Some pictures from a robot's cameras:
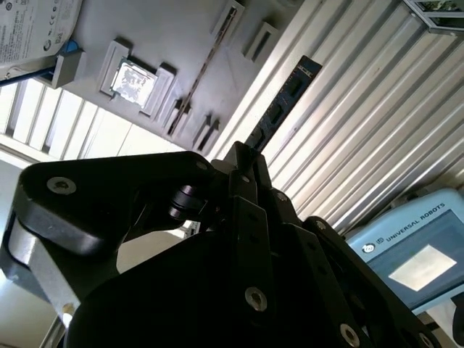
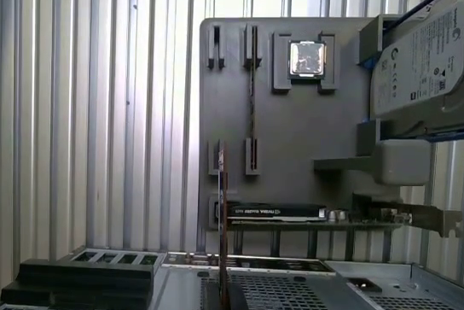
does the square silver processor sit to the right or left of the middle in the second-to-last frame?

left

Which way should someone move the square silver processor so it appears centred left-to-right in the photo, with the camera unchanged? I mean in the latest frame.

left

